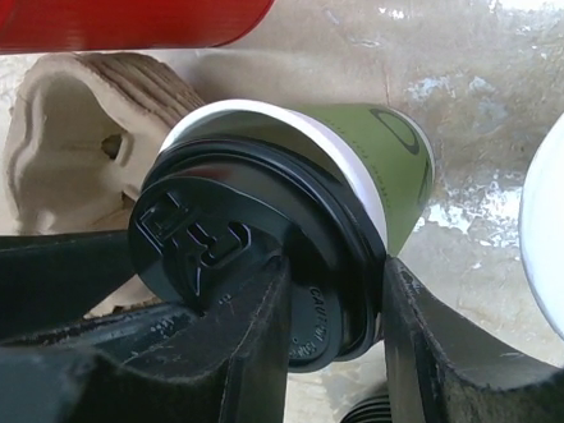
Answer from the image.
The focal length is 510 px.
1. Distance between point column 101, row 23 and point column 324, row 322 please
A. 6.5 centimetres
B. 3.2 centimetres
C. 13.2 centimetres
C
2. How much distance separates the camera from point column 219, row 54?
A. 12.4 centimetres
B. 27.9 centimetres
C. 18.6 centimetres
B
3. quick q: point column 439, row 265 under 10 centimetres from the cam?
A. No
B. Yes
A
